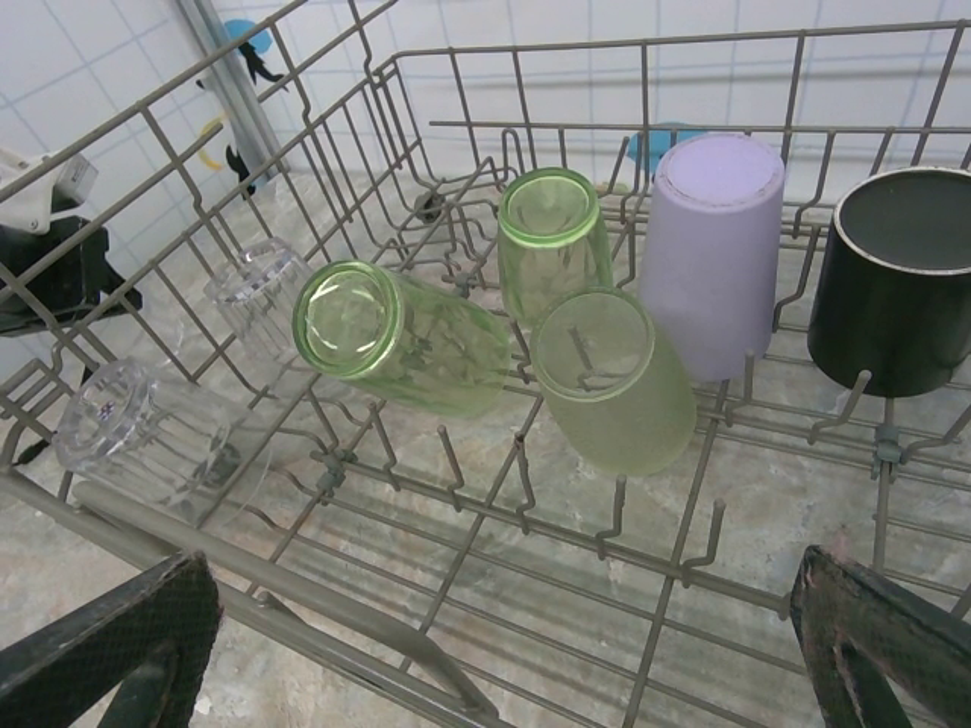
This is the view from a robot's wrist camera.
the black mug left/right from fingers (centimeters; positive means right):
19
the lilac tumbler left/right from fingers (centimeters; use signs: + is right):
11
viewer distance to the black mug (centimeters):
28
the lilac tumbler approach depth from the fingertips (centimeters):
23
